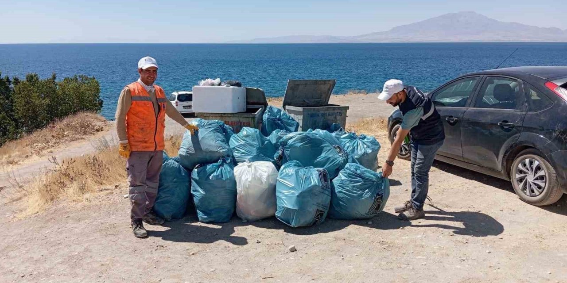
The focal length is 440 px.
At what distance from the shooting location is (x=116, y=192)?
621cm

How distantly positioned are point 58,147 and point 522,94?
1296 centimetres

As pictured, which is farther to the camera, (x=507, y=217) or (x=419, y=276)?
(x=507, y=217)

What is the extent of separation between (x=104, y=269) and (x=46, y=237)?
1287mm

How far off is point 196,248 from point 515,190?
12.9 ft

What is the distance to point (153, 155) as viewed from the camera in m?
4.77

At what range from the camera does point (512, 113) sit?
545 cm

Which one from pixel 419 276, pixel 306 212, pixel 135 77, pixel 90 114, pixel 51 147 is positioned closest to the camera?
pixel 419 276

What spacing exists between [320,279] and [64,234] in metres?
3.00

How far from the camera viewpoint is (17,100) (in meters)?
18.8

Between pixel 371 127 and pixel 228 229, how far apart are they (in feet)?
22.0

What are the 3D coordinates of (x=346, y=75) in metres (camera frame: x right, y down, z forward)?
(8.65, -9.08, 59.81)

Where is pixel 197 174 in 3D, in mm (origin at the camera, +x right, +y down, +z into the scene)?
(-994, 388, 5059)

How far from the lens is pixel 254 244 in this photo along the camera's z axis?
446 centimetres

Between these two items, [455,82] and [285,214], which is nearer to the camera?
[285,214]

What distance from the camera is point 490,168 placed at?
227 inches

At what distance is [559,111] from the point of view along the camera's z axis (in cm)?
487

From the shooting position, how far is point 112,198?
5969 mm

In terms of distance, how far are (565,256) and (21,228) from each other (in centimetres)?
586

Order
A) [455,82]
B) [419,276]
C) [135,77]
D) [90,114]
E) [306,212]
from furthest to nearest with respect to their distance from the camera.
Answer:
[135,77], [90,114], [455,82], [306,212], [419,276]

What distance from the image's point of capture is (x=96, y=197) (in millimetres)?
5996

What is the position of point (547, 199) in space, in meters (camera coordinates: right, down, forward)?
(3.03, 0.66, 5.01)

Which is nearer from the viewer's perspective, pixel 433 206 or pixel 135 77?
pixel 433 206
